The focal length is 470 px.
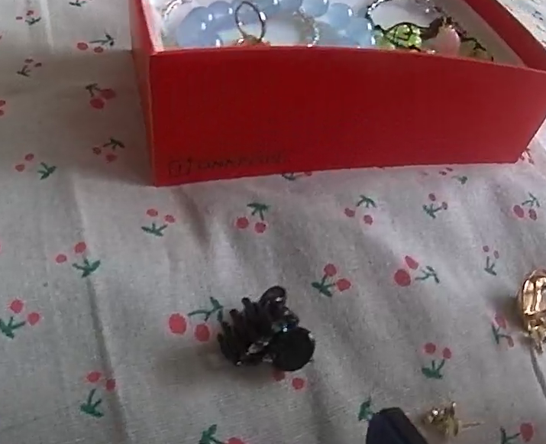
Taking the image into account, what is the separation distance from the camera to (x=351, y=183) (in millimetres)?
177

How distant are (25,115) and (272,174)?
0.325 feet

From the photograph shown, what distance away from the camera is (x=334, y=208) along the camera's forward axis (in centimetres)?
16.9

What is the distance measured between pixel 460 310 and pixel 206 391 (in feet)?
0.308

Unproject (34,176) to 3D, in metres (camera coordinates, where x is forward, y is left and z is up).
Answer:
(0.147, 0.081, 0.018)

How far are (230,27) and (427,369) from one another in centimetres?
13.8

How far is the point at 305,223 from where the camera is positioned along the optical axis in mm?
163

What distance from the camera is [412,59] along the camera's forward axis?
147 millimetres

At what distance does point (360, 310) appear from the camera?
0.149m

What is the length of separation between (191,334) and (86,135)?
0.288ft

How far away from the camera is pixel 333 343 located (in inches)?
5.56

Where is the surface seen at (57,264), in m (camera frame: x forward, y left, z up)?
(0.130, 0.064, -0.012)

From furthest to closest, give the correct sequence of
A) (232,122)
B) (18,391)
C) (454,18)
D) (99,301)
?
(454,18) > (232,122) > (99,301) > (18,391)

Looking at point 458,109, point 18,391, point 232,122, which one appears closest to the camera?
point 18,391

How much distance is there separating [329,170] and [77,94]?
0.350 feet

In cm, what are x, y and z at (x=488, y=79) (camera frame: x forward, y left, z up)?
(16.1, -8.4, 5.6)

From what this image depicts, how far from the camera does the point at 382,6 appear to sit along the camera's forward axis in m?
0.208

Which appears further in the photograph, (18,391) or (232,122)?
(232,122)

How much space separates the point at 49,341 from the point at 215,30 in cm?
12.0

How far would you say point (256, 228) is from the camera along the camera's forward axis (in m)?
0.158

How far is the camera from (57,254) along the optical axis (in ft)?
0.432

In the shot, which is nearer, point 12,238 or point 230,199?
point 12,238
